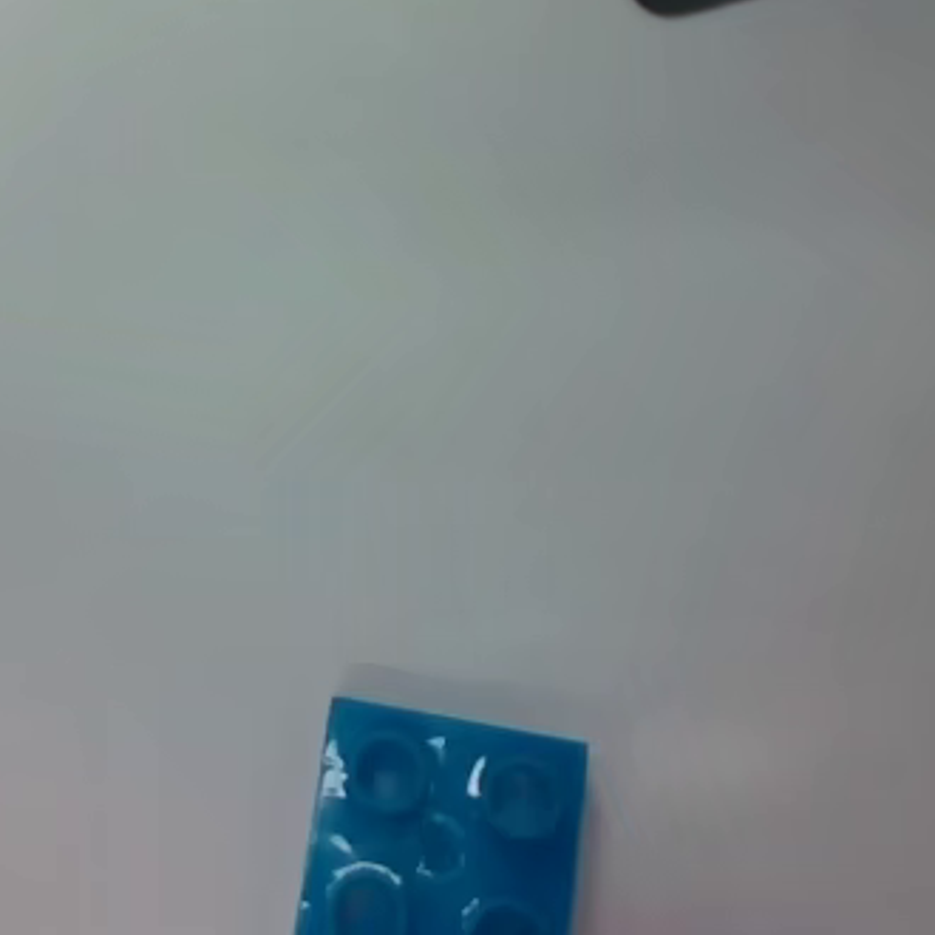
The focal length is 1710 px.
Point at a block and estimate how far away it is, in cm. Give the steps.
Location: (443, 834)
Edge pixels: (312, 814), (582, 840)
Size in pixels = sqrt((582 - 312)**2 + (840 - 814)**2) = 271 px
Actual size ~ 3.2 cm
Distance = focal length * actual size / size in pixels = 1710 * 3.2 / 271 = 20.2 cm
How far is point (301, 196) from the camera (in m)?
0.24
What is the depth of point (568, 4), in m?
0.24
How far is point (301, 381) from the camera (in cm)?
22.8
